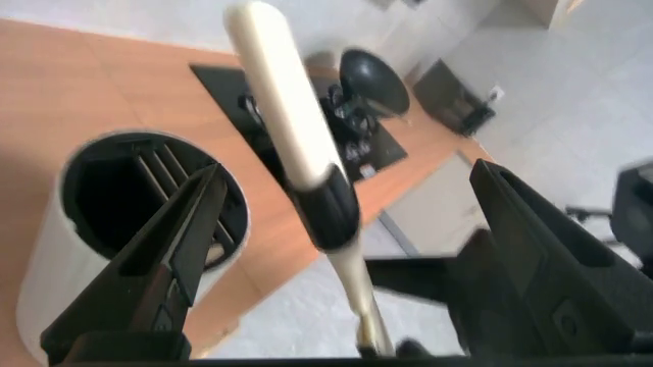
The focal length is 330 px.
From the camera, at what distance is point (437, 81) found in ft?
5.552

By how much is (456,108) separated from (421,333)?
4.111 ft

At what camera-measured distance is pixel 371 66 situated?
1.098 meters

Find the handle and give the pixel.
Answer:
(286, 122)

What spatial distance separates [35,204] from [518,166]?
192.3 cm

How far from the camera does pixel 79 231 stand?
186 millimetres

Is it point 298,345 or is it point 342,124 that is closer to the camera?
point 342,124

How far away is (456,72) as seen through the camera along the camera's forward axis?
5.923 ft

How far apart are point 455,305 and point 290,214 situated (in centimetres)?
46.1

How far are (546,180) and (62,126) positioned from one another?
76.46 inches

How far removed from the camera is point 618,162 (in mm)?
1508

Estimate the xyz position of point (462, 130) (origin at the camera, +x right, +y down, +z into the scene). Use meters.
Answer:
(0.732, -0.301, 1.722)

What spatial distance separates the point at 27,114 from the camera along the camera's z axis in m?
0.408

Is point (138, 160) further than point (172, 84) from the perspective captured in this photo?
No

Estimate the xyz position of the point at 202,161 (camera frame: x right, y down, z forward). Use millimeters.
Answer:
(-104, -23, 285)

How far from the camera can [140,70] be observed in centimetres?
59.5

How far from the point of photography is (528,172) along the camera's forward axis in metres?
1.713

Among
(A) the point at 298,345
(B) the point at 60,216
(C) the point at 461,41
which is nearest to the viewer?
(B) the point at 60,216
